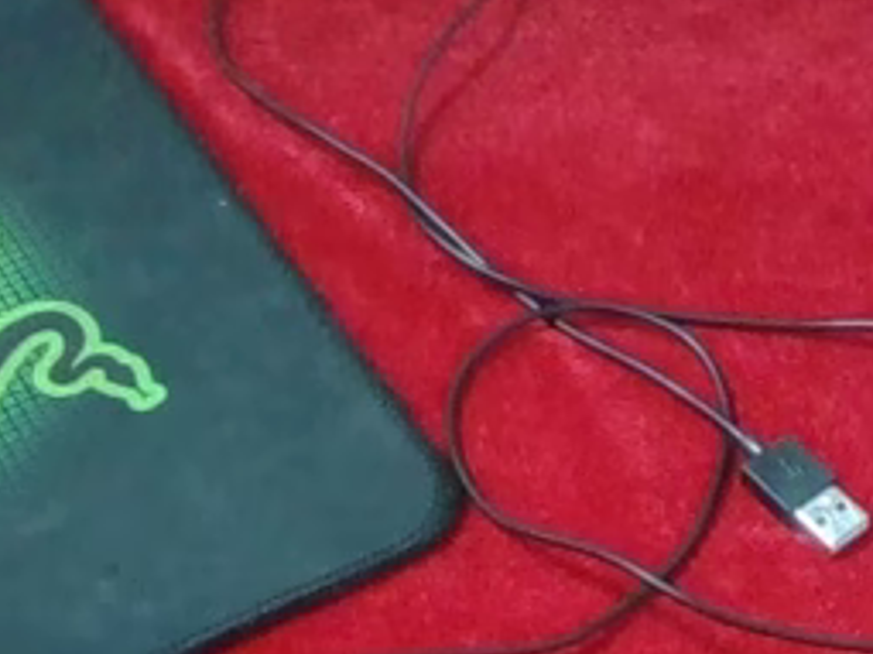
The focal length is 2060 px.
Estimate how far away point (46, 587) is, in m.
0.457
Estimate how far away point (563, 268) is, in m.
0.519
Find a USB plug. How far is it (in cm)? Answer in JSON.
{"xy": [792, 481], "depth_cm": 46.3}
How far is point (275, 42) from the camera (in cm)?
58.4
